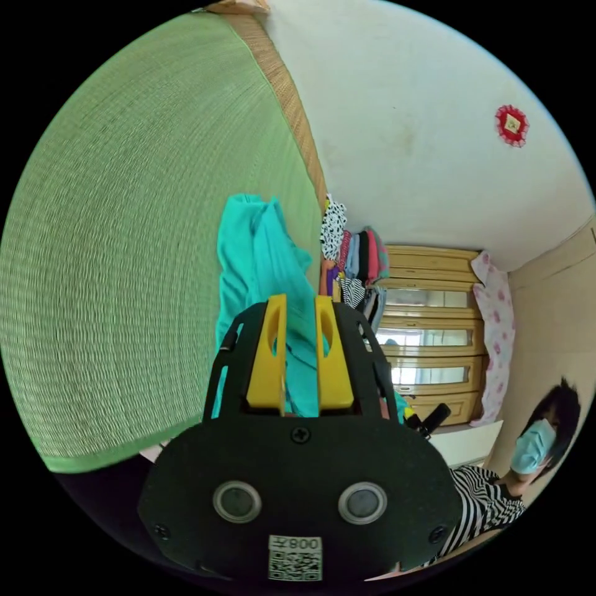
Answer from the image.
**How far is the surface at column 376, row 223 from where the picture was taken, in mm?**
Approximately 1519 mm.

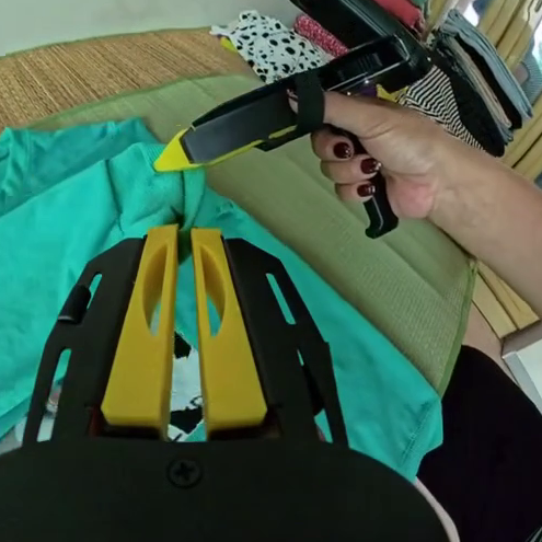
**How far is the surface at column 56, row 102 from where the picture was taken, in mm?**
Approximately 427 mm.

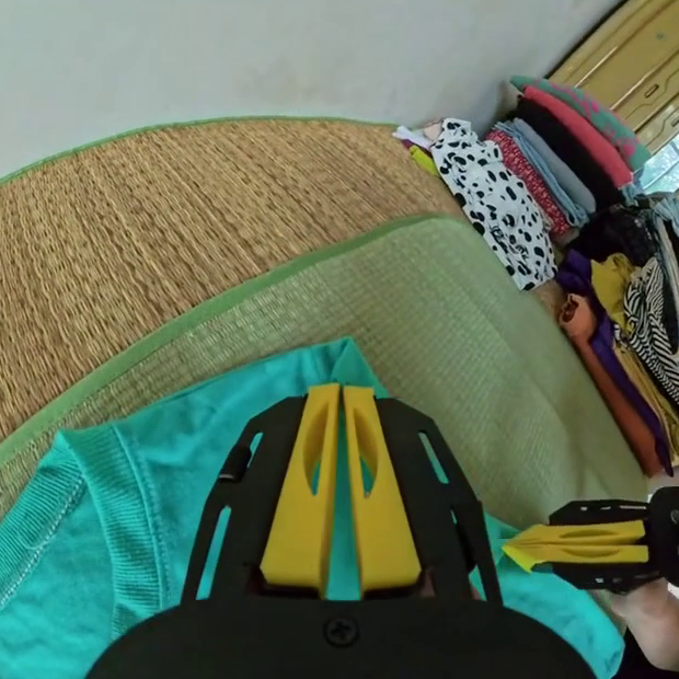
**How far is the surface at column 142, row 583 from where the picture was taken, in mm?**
Approximately 118 mm.

